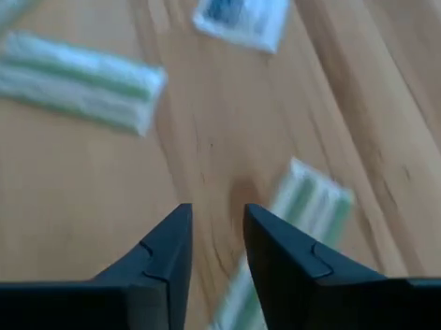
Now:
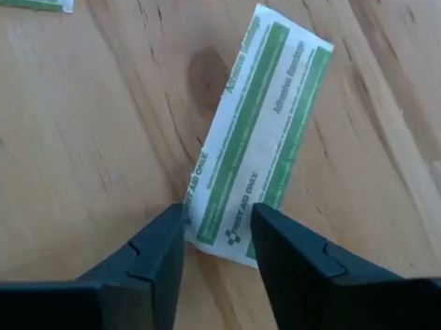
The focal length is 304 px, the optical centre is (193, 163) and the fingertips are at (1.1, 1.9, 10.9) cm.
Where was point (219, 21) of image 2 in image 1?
[258, 159]
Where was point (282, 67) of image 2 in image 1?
[310, 207]
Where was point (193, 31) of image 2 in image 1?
[236, 161]
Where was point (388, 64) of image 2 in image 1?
[389, 210]
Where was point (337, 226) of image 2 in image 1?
out of view
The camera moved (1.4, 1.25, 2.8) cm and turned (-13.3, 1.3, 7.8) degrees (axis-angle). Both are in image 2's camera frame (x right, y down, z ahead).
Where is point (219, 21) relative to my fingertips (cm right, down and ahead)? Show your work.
In image 1: (258, 159)
Lens distortion: small
Without the rotation = (258, 159) rotated by (13.3, -1.3, -7.8) degrees = (247, 79)
Disparity in y = 79 - 21 = 58 px
Pixels from centre = 79 - 163 = -84 px
Depth = (focal length · move down - pixels from centre · move ahead) / disparity = (304 · 1.25 - (-84) · 2.8) / 58 = (380 - (-235.2)) / 58 = 615.2 / 58 = 10.6 cm
Right of the camera = (x - centre x) · depth / focal length = (219 - 193) · 10.6 / 304 = 0.9 cm
Down from the camera = (y - centre y) · depth / focal length = (21 - 163) · 10.6 / 304 = -5.0 cm
From the fingertips = (right, down, depth) - fingertips = (0.9, -5.0, 10.6) - (1.1, 1.9, 10.9) = (-0.2, -6.9, -0.3) cm
Between the fingers? no
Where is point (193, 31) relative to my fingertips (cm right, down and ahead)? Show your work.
In image 1: (236, 161)
Lens distortion: small
Without the rotation = (236, 161) rotated by (13.3, -1.3, -7.8) degrees = (225, 84)
Disparity in y = 84 - 31 = 53 px
Pixels from centre = 84 - 163 = -79 px
Depth = (focal length · move down - pixels from centre · move ahead) / disparity = (304 · 1.25 - (-79) · 2.8) / 53 = (380 - (-221.2)) / 53 = 601.2 / 53 = 11.3 cm
Right of the camera = (x - centre x) · depth / focal length = (193 - 193) · 11.3 / 304 = 0.0 cm
Down from the camera = (y - centre y) · depth / focal length = (31 - 163) · 11.3 / 304 = -4.9 cm
From the fingertips = (right, down, depth) - fingertips = (0.0, -4.9, 11.3) - (1.1, 1.9, 10.9) = (-1.1, -6.8, 0.4) cm
Between the fingers? no
